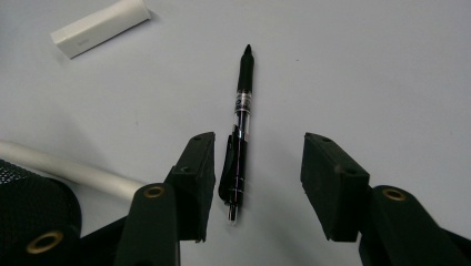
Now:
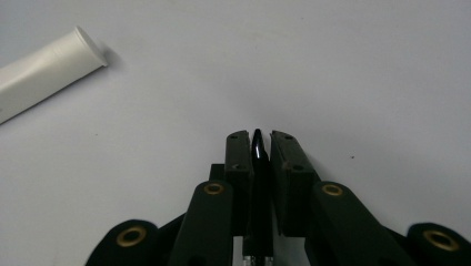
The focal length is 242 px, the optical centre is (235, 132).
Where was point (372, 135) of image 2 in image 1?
[306, 50]
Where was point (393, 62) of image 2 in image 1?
[321, 16]
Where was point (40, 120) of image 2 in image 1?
[111, 48]
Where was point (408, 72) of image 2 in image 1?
[328, 21]
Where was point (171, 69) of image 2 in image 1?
[192, 21]
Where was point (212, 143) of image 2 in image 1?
[219, 56]
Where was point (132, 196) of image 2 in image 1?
[176, 80]
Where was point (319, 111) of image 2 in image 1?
[279, 40]
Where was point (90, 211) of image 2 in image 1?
[152, 88]
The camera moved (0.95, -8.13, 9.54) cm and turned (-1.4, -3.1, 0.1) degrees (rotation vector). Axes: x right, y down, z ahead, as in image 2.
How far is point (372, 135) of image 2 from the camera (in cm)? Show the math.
In image 1: (306, 50)
Lens distortion: small
With the camera's turn undone = (306, 50) rotated by (1.4, 3.1, -0.1) degrees = (321, 42)
Disparity in y = 42 - 135 = -93 px
Pixels from centre = 42 - 132 = -90 px
Depth = (focal length × move down - pixels from centre × move ahead) / disparity = (242 × (-8.13) - (-90) × 9.54) / (-93) = (-1967.46 - (-858.6)) / (-93) = -1108.86 / (-93) = 11.9 cm
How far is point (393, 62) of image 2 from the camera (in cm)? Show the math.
In image 1: (321, 16)
Lens distortion: small
With the camera's turn undone = (321, 16) rotated by (1.4, 3.1, -0.1) degrees = (337, 6)
Disparity in x = 337 - 393 = -56 px
Pixels from centre = 337 - 235 = 102 px
Depth = (focal length × move right - pixels from centre × move ahead) / disparity = (242 × 0.95 - 102 × 9.54) / (-56) = (229.9 - 973.08) / (-56) = -743.18 / (-56) = 13.3 cm
